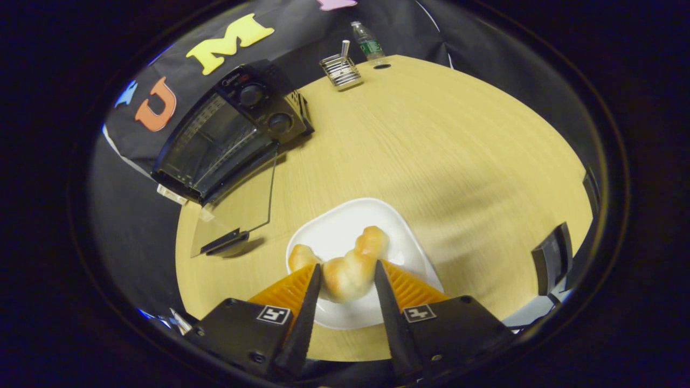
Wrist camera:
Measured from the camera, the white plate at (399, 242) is 15.5 cm away.
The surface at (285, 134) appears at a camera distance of 27.6 cm.
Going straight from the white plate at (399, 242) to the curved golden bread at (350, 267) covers 5.5 cm.
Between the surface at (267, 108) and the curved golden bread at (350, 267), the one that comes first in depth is the curved golden bread at (350, 267).
